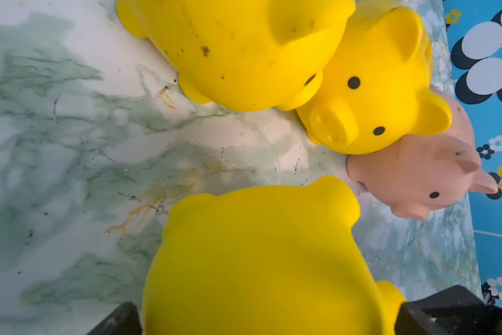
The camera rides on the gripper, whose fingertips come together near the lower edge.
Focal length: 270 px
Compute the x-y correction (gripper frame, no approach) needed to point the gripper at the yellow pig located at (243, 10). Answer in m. Move the gripper 0.008 metres to the left and 0.092 metres up.
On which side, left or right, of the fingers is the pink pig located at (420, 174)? Right!
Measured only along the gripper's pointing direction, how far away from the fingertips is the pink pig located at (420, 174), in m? 0.135 metres.
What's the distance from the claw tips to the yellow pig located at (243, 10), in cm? About 10.8 centimetres straight-line.
